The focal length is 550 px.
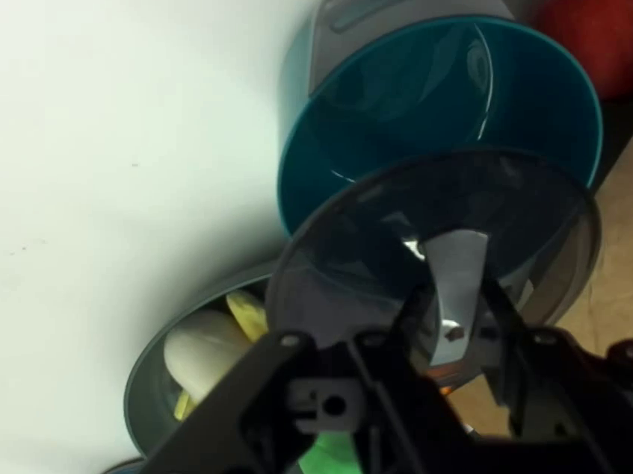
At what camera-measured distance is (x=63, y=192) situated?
272mm

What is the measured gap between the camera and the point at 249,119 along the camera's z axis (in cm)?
25.5

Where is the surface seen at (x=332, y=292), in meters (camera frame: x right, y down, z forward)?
(0.005, 0.018, 0.173)

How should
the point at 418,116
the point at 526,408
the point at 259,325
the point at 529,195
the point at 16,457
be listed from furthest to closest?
the point at 16,457
the point at 259,325
the point at 418,116
the point at 529,195
the point at 526,408

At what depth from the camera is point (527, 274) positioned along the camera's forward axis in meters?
0.17

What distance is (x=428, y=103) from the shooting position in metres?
0.25

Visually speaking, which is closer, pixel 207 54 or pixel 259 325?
pixel 207 54

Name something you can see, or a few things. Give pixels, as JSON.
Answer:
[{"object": "glass lid", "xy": [373, 251]}]

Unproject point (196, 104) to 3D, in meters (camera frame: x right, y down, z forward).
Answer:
(-0.053, -0.059, 0.249)

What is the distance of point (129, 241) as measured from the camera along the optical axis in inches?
11.52

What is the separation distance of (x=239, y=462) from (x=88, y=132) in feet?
0.68

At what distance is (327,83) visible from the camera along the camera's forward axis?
16.5cm

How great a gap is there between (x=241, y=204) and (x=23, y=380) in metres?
0.19

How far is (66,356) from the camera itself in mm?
343

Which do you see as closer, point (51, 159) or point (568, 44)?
point (568, 44)

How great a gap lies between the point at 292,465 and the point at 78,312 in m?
0.26

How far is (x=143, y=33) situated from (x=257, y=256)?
0.13 m

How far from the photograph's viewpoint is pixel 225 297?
0.30 metres
